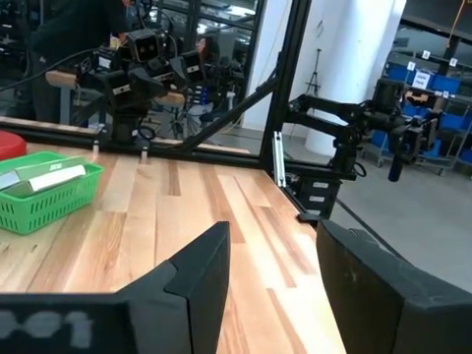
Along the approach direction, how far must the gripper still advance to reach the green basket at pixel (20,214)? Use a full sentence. The green basket at pixel (20,214) lies ahead of the gripper tips, along the gripper axis, by 23.3 cm.
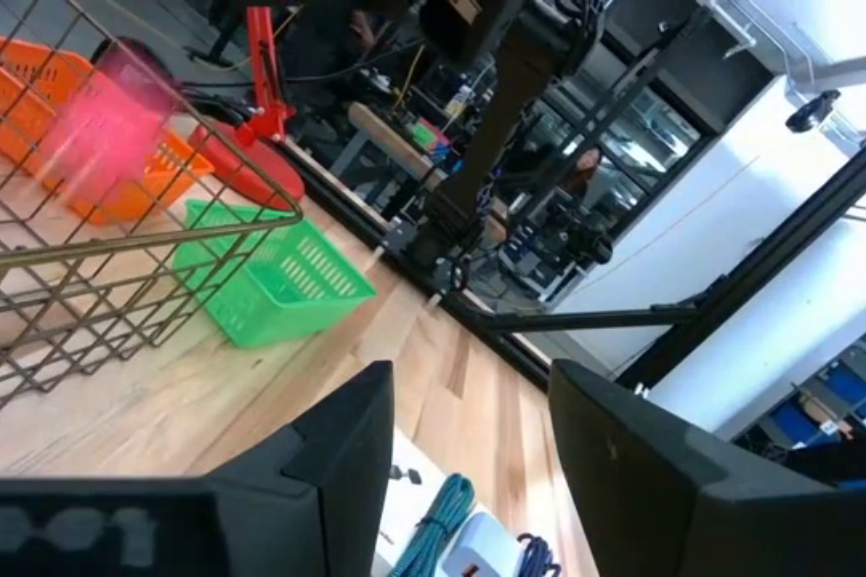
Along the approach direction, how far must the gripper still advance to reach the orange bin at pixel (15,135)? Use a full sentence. The orange bin at pixel (15,135) lies ahead of the gripper tips, along the gripper axis, by 27.8 cm.
